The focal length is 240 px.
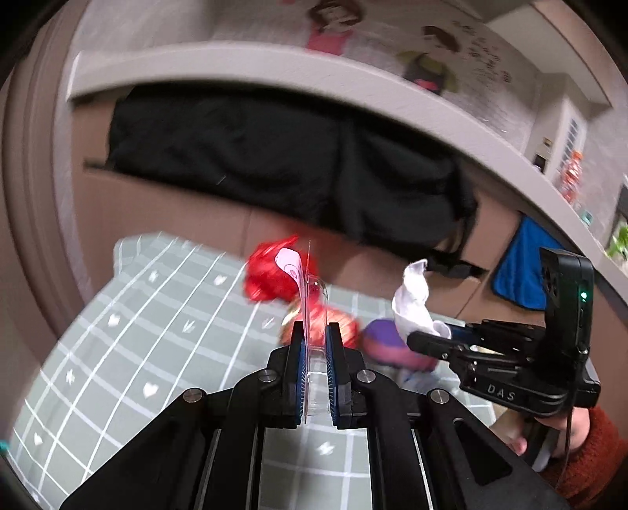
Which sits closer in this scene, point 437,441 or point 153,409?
point 437,441

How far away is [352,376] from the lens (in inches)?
3.01

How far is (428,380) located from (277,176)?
1.169ft

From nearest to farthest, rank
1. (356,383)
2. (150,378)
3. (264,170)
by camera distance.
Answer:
(356,383), (150,378), (264,170)

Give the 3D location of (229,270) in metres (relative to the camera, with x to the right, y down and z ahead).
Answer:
(-0.136, 0.008, 0.367)

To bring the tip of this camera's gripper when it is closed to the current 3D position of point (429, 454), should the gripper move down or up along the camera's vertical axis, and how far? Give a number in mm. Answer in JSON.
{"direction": "down", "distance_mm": 18}

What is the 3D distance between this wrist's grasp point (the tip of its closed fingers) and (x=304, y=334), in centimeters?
2.8

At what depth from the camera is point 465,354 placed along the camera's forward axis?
0.453 feet

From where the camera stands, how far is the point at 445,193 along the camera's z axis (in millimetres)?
306

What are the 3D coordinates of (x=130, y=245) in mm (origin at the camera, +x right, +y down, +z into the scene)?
(-365, -38, 375)

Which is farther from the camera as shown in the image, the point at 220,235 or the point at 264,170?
the point at 220,235

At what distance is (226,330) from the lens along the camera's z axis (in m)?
0.278

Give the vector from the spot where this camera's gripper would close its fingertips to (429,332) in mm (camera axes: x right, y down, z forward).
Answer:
(98, 23, 53)

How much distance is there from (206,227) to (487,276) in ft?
1.718

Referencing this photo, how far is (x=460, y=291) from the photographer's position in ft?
1.318

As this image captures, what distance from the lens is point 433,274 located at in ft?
1.276

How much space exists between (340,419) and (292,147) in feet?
1.000

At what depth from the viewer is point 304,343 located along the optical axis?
0.326 ft

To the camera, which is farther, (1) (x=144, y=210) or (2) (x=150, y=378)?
(1) (x=144, y=210)

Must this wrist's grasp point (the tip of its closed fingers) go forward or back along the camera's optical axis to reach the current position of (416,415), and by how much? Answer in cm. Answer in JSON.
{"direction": "back", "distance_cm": 7.1}

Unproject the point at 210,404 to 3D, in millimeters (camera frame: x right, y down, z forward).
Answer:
(-33, 45, 63)

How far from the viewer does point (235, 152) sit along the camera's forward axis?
0.970ft

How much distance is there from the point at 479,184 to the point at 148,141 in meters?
0.535

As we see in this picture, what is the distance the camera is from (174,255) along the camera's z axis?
350 mm

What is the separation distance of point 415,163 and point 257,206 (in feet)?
0.784

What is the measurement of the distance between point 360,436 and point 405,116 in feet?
1.231

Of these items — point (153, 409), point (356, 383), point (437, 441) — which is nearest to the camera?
point (437, 441)
